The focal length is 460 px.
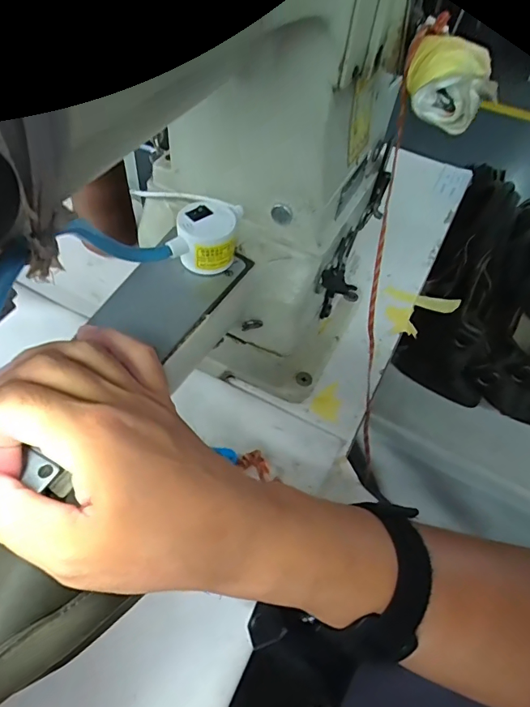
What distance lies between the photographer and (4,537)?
18.3cm

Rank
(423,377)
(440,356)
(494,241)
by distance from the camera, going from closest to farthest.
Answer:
(494,241) → (440,356) → (423,377)

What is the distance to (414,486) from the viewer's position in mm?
729

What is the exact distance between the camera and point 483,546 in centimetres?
27.0

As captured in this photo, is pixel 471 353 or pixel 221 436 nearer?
pixel 221 436

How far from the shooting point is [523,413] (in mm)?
673

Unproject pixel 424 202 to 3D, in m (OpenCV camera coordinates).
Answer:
(0.212, -0.201, 0.619)

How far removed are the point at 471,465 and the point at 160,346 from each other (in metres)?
0.516

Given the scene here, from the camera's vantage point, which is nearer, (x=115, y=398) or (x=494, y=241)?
(x=115, y=398)

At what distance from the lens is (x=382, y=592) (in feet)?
0.700

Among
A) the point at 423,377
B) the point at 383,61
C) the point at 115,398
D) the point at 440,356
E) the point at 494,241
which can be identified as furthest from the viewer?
the point at 423,377

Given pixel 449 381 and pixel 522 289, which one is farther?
pixel 449 381

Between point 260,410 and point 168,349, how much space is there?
0.148 meters

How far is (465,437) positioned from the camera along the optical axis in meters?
0.628

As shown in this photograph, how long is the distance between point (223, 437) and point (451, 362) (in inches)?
14.40

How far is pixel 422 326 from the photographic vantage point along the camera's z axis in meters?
0.618

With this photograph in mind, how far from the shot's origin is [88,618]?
192mm

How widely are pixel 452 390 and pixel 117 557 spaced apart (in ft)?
1.884

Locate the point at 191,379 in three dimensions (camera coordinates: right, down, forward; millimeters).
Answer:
(-63, 22, 399)

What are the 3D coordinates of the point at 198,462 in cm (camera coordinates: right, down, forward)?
(-2.8, 4.7, 19.9)

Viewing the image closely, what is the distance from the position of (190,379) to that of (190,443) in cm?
19.2

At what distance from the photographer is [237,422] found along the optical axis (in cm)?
38.1
